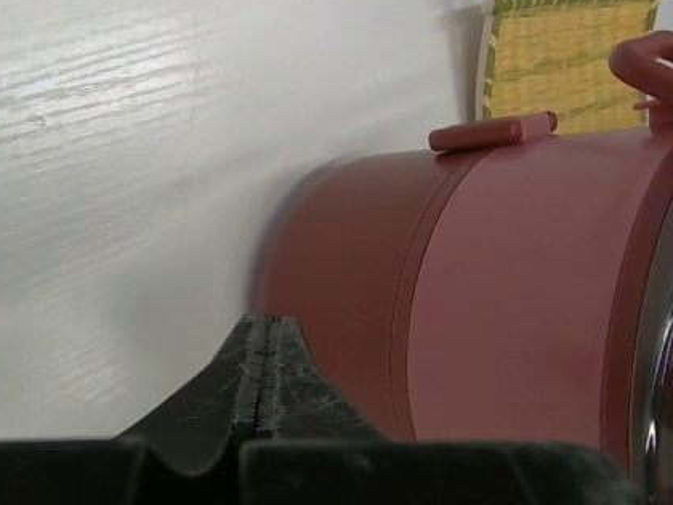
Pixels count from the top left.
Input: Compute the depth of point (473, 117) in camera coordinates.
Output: The camera is 37.0 cm from point (473, 117).
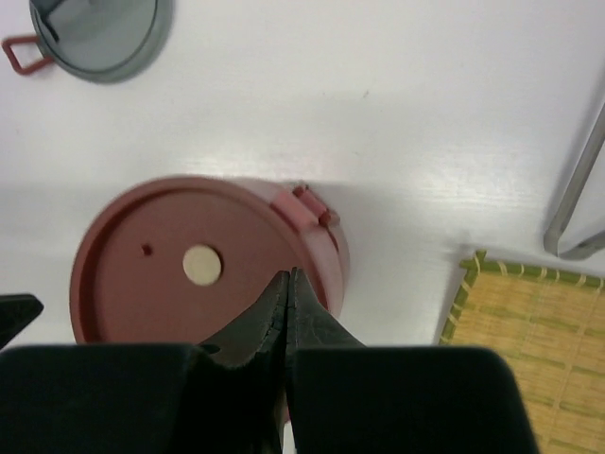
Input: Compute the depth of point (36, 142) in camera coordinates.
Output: The camera is 38.5 cm from point (36, 142).
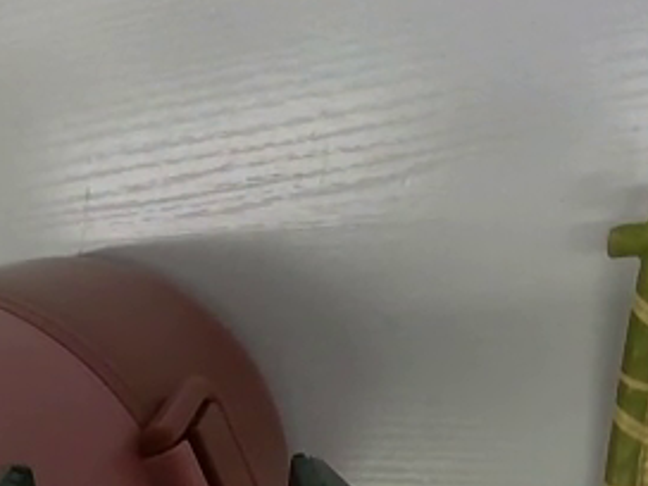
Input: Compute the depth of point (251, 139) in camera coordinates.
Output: The camera is 29.1 cm from point (251, 139).
